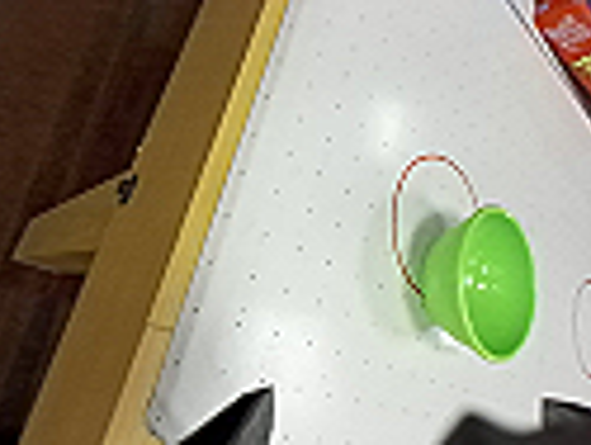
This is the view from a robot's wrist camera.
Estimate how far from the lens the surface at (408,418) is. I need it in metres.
0.317 metres
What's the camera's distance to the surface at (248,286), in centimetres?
24.8 centimetres
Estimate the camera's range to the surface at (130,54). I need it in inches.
39.2 inches
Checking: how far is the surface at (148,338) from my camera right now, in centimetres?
20.2 centimetres
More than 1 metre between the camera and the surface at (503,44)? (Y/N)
N
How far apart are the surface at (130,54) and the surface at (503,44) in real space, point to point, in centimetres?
81.8 centimetres
